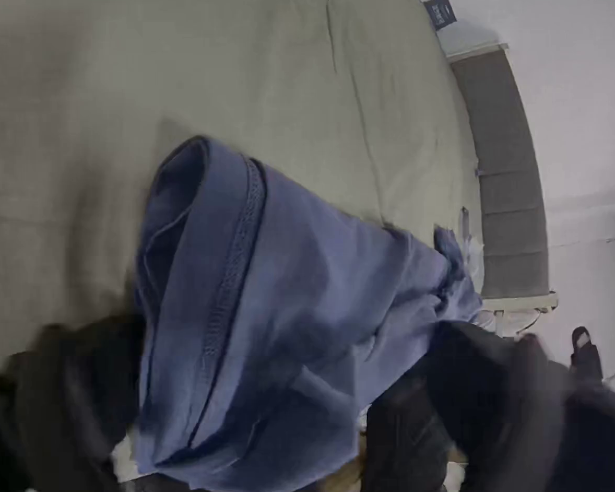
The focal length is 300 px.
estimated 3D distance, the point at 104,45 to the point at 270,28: 4 inches
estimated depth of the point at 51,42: 2 inches
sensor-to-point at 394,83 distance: 13 inches
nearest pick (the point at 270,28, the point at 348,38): the point at 270,28
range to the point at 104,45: 3 inches
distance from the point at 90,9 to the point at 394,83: 14 inches
